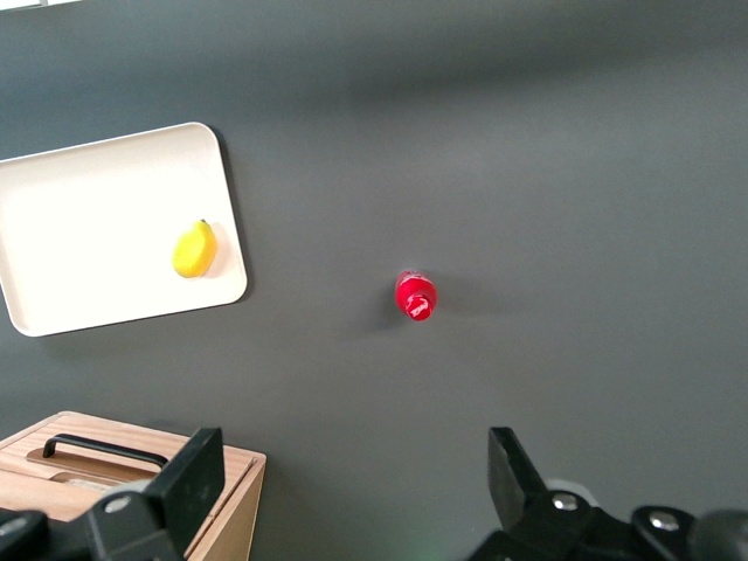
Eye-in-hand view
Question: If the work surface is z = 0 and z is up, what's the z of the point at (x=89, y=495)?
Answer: 18.7 centimeters.

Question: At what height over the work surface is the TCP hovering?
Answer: 52.3 centimeters.

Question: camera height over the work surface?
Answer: 67.1 centimeters.

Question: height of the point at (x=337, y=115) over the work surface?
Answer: 0.0 centimeters.

